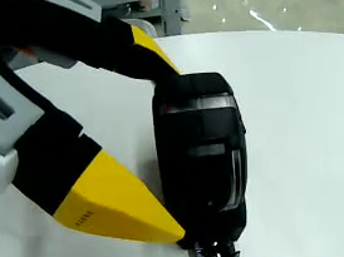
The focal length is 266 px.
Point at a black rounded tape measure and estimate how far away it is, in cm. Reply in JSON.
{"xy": [199, 155], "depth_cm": 12.3}
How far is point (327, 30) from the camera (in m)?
2.292
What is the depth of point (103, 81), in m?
0.281
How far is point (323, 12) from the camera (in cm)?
269.2
